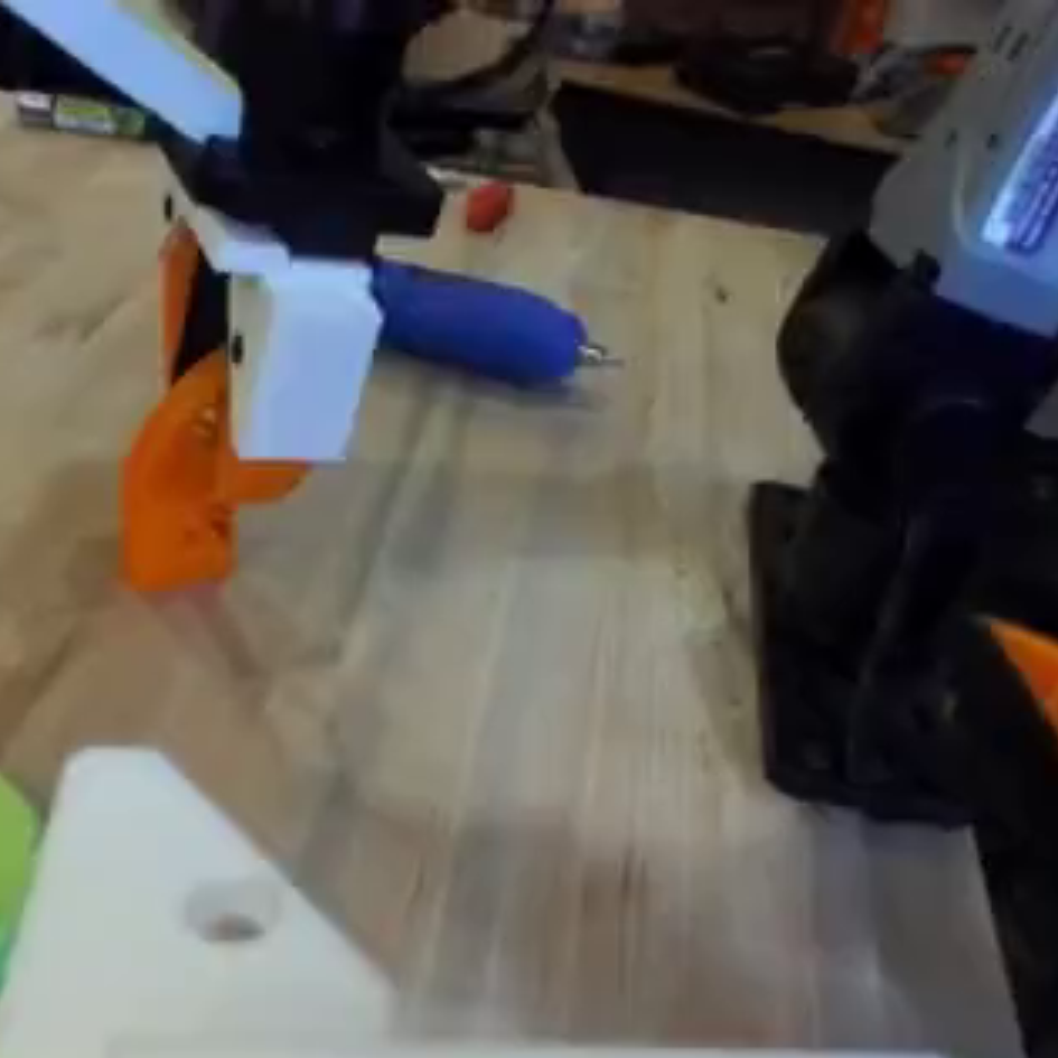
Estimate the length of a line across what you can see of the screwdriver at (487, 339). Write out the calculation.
Real span ≈ 4.5 cm
Endpoints: (478, 376), (500, 288)
Apparent span = sqrt((500 - 478)^2 + (376 - 288)^2) = 91 px
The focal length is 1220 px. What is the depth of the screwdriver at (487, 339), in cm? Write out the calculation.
Depth = focal length * real span / apparent span = 1220 * 4.5 / 91 = 60.3 cm
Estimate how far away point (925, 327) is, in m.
0.380
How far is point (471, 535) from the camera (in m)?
0.522
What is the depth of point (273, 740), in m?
0.408
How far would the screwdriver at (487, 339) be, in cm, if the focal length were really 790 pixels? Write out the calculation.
Depth = focal length * real span / apparent span = 790 * 4.5 / 91 = 39.1 cm
